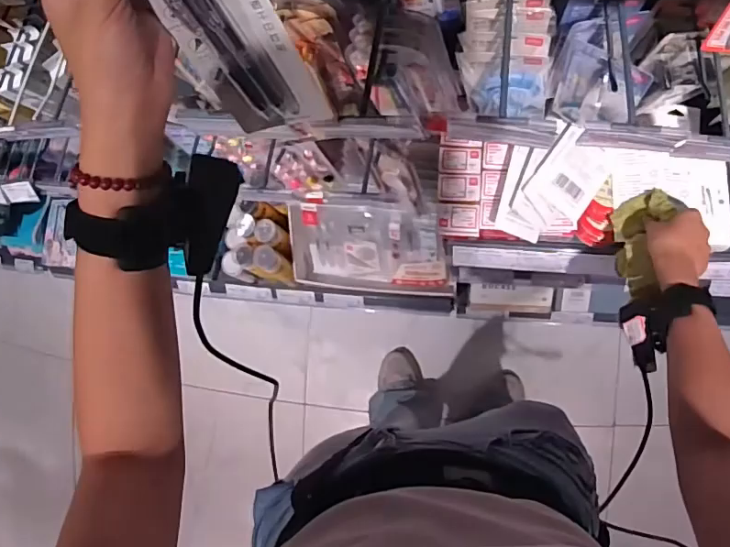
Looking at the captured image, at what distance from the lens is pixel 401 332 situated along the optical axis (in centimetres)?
134.6

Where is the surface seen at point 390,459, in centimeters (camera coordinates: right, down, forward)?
(1.6, 15.0, 44.0)

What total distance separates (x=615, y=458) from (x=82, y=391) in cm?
124.3

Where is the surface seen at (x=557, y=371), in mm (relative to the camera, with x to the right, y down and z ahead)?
(446, 238, 1261)

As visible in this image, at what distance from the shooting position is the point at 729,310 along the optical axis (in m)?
1.073

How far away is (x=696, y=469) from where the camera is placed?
13.55 inches

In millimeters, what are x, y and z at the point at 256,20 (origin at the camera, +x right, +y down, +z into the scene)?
(-63, -131, 274)

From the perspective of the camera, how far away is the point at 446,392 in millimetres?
1280

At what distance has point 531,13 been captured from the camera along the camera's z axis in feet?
1.451

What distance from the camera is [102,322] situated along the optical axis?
11.54 inches

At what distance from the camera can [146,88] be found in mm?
255

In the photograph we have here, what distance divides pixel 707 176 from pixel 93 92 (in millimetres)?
664

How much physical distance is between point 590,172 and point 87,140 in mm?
562

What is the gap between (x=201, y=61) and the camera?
0.303 meters

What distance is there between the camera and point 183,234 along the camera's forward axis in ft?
1.055

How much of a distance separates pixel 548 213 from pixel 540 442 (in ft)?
0.952
